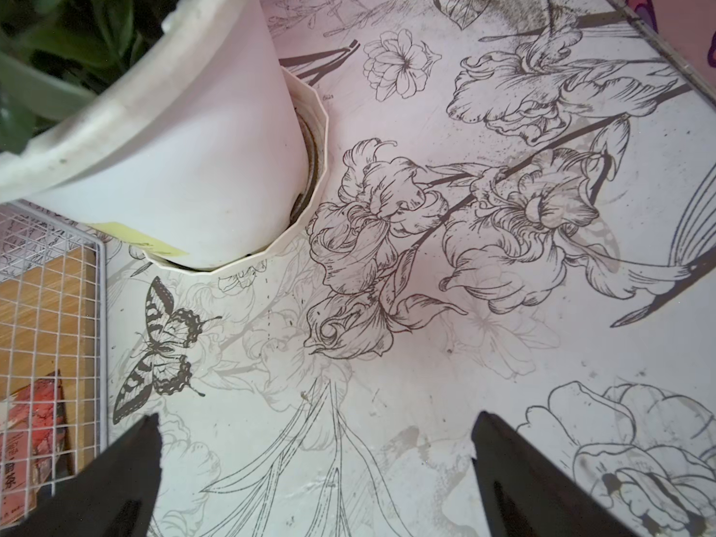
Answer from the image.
1. what's the in-plane offset to the plant pot near 175,164 from the tool tip's line
Use m. Round it. Count left and down as positive.
[0.06, -0.06]
2. How far is the plant pot near 175,164 from where the picture was taken, in m? Round it.
0.13
